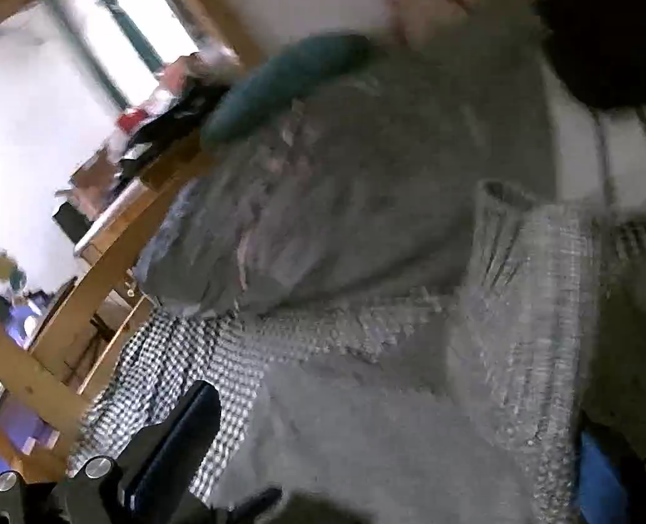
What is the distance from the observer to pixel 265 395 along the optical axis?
0.369 m

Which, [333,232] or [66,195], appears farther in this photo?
[66,195]

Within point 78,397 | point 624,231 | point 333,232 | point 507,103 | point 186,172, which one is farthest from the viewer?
point 186,172

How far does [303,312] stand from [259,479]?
24.0 centimetres

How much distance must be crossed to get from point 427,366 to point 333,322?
18.5cm

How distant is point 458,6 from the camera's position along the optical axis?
680 mm

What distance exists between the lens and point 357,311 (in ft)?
1.466

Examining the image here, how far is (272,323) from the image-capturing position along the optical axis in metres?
0.542

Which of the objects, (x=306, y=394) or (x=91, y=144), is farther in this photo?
(x=91, y=144)

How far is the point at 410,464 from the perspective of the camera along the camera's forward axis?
9.51 inches

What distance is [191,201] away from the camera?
2.479 ft

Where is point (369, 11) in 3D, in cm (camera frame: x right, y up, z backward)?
(10.1, 69.3, -89.7)

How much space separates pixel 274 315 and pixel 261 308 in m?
0.022

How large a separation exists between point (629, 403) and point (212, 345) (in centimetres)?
57.6

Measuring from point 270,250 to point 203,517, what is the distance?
16.05 inches

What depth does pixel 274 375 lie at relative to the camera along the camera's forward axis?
375 mm

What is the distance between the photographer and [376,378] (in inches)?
11.88

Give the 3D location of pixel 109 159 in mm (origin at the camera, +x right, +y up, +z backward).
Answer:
(-907, 430, -1402)

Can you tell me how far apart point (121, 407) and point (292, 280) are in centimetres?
44.1

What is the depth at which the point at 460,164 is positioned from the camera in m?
0.372

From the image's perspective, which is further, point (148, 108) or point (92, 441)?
point (148, 108)

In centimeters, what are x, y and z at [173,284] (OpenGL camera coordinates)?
(-29.0, -4.0, -70.5)

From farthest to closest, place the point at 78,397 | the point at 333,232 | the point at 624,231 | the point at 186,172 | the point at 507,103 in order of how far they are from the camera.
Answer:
1. the point at 186,172
2. the point at 78,397
3. the point at 333,232
4. the point at 507,103
5. the point at 624,231
